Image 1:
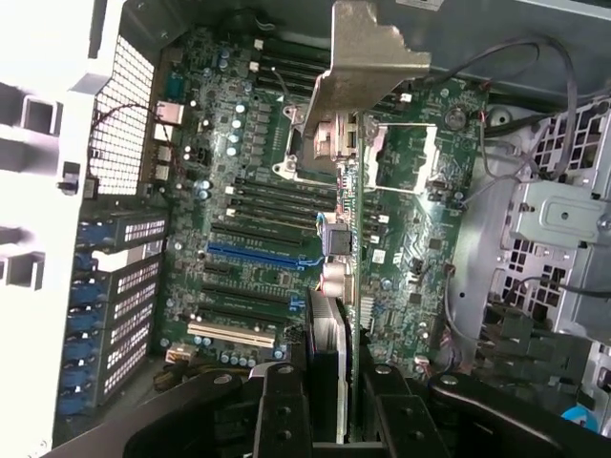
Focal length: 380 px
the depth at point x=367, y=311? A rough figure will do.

0.38 metres

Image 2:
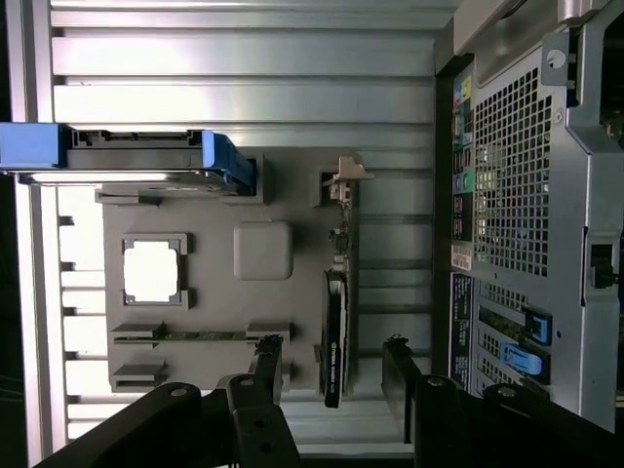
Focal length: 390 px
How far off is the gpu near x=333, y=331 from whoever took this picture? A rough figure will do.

0.26 metres

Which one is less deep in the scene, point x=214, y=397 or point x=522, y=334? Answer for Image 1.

point x=214, y=397

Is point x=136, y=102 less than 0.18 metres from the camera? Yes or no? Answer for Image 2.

no

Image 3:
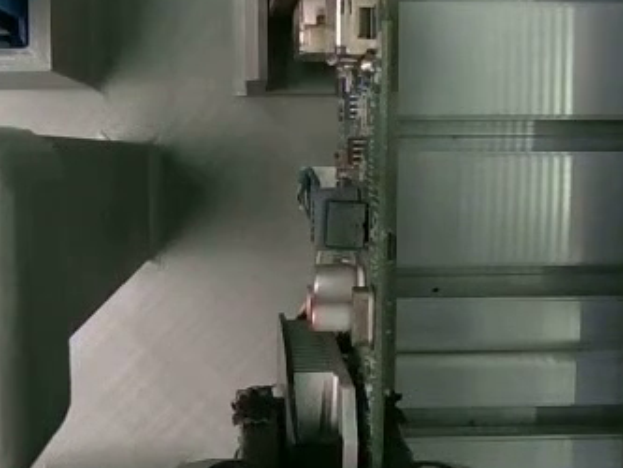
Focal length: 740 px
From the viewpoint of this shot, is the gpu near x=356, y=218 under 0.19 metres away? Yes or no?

yes

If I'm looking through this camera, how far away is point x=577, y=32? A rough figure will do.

0.20 metres

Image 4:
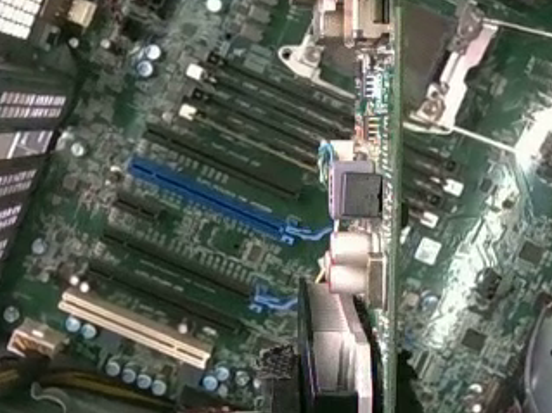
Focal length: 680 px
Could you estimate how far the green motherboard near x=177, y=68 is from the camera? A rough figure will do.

0.36 metres

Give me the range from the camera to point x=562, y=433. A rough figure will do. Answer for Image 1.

0.08 metres

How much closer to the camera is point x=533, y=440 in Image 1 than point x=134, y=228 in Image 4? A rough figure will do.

0.30 metres

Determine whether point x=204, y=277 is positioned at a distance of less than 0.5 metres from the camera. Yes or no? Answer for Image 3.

yes

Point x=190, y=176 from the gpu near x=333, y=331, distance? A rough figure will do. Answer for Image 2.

0.14 metres

